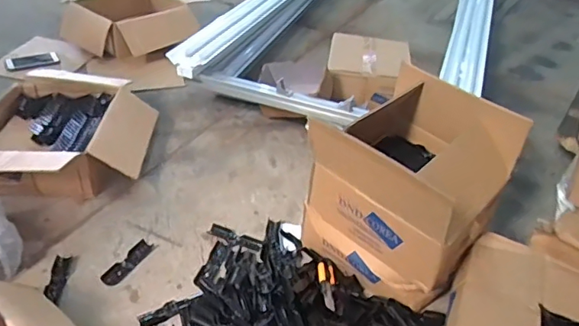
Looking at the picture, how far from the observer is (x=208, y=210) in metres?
1.268

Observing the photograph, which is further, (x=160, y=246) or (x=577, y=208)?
(x=160, y=246)

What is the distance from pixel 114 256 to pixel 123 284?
7.8 cm

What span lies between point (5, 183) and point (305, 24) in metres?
1.311

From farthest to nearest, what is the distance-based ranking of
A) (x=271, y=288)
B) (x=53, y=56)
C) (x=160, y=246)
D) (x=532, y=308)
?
(x=53, y=56), (x=160, y=246), (x=271, y=288), (x=532, y=308)

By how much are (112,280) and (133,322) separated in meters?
0.121

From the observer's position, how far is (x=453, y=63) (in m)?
1.644

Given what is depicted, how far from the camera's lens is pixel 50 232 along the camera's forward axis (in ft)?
3.895

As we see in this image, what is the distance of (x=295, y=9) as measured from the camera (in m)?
2.072

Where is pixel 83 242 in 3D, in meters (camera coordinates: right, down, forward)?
(-0.445, 0.171, 1.171)

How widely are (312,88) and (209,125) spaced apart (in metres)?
0.331

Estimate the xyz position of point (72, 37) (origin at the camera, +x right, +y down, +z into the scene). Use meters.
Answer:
(-0.743, -0.431, 1.816)

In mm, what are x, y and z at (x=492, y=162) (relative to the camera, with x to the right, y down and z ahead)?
(403, -2, 1020)

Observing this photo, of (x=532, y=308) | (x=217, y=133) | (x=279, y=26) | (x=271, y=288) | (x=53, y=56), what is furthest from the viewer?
(x=279, y=26)

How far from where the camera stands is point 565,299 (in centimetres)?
97.7

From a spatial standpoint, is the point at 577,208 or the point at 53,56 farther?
the point at 53,56

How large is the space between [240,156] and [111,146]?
1.173 feet

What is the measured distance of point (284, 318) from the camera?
0.973 m

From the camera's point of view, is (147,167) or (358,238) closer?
(358,238)

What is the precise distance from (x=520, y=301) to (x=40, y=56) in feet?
5.332

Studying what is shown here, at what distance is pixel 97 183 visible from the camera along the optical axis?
1253 millimetres

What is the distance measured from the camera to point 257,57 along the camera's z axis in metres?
1.814

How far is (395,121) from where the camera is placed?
3.769 feet
